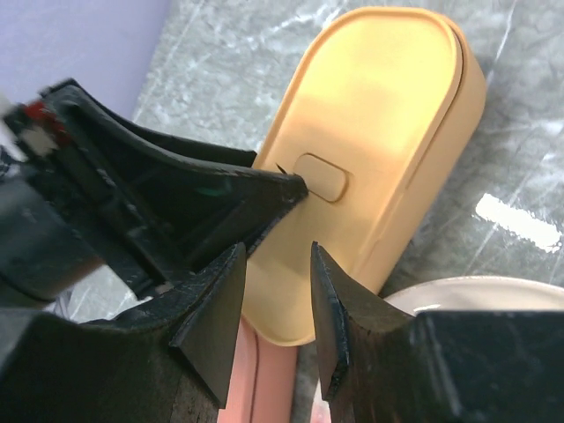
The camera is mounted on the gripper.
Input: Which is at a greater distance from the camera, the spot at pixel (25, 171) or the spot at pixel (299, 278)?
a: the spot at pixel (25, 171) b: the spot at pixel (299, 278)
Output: b
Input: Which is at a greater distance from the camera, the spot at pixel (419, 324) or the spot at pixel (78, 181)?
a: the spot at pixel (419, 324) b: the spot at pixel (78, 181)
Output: b
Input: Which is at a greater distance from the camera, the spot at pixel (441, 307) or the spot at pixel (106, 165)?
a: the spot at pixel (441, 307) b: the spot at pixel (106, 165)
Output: a
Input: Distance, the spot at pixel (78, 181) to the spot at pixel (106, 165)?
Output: 18 mm
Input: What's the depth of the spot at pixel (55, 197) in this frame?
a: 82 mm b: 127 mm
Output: b
